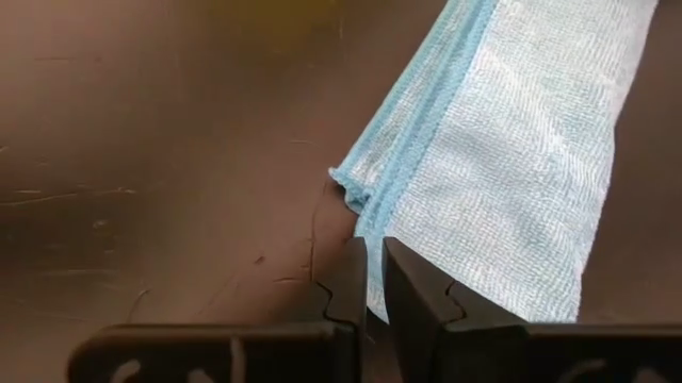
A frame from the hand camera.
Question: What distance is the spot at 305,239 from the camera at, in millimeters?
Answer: Approx. 161 mm

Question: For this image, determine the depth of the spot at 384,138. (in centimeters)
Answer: Approx. 16.2 cm

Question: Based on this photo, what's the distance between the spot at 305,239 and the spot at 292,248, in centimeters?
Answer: Approx. 0.7 cm

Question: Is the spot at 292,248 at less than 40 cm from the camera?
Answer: Yes

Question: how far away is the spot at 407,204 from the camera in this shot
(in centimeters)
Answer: Approx. 15.3 cm

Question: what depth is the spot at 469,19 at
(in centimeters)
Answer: Approx. 17.8 cm

